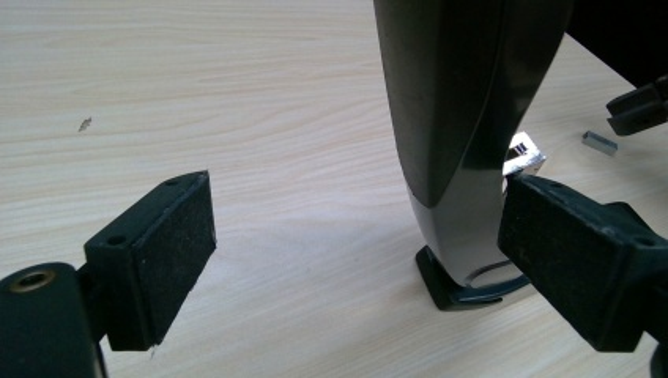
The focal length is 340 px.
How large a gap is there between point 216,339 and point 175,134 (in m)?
0.165

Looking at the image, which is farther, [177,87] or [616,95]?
[616,95]

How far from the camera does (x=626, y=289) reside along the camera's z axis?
6.5 centimetres

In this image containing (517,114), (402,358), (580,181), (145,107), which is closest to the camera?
(517,114)

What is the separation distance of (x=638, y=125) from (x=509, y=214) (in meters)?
0.357

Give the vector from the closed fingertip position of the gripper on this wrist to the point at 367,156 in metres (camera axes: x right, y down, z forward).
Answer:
(0.020, -0.031, 0.195)

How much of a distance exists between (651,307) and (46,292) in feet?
0.366

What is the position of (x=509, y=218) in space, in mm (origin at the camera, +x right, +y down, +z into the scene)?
(50, 8, 96)

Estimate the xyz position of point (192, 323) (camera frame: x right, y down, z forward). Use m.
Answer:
(-0.082, 0.078, 0.198)

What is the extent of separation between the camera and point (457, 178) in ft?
0.248

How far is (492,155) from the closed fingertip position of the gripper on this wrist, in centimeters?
4.8

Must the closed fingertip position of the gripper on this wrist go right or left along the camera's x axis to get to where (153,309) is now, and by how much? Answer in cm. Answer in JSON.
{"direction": "left", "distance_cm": 4.7}

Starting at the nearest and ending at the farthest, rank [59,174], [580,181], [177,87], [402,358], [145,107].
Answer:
[402,358] < [59,174] < [145,107] < [177,87] < [580,181]

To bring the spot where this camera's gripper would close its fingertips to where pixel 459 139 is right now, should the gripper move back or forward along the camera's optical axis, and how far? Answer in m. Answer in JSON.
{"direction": "back", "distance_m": 0.049}

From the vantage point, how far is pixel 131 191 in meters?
0.239

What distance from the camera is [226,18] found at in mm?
388

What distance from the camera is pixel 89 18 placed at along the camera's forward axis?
33.8 centimetres

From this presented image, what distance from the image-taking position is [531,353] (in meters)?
0.228

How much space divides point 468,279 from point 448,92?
0.149 m

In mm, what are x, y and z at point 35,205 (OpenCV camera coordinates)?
(-193, 10, 219)

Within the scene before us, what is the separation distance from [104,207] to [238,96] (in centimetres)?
14.8

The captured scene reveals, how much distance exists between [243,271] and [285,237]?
0.038 meters

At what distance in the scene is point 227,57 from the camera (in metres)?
0.347

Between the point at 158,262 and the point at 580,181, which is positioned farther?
the point at 580,181

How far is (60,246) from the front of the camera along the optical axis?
0.207m

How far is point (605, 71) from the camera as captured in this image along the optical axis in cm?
51.6

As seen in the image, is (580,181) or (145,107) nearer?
(145,107)
